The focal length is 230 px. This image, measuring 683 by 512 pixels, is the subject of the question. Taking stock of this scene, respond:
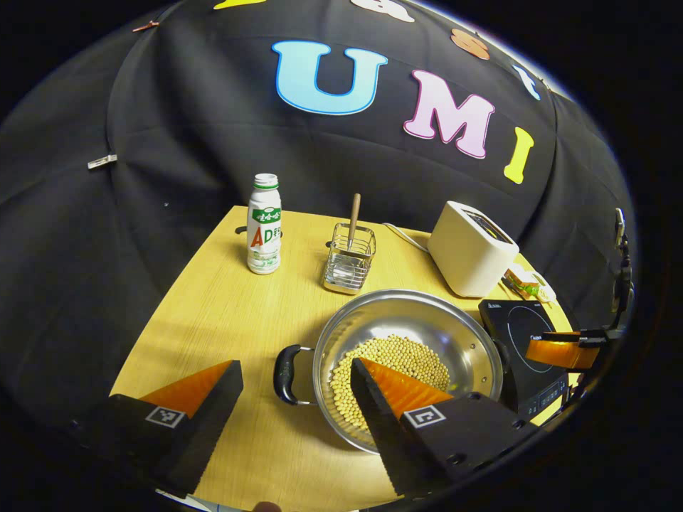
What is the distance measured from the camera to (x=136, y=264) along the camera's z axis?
51.0 cm

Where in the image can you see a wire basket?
(348, 259)

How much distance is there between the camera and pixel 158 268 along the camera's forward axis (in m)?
0.59

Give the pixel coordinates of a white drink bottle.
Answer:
[264, 224]

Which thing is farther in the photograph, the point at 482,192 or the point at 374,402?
the point at 482,192

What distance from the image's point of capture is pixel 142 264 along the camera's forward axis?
53.2cm

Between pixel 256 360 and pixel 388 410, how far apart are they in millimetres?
225

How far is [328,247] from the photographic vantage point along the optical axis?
0.54 metres

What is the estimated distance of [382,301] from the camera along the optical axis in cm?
31.3

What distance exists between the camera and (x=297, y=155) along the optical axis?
1.981ft

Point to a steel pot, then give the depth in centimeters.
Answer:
[410,313], 33.5 centimeters

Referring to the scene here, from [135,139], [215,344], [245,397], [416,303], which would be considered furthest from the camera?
[135,139]

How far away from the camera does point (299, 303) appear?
1.195 ft

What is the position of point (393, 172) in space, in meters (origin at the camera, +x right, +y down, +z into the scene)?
(0.179, -0.301, 0.680)

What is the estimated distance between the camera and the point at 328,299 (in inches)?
15.41

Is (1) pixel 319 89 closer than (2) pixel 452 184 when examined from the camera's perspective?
Yes

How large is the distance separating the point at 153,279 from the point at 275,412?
2.284ft

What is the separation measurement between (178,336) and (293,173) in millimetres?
581

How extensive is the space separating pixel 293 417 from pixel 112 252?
701mm

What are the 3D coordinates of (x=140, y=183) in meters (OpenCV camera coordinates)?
(-0.594, -0.264, 0.458)
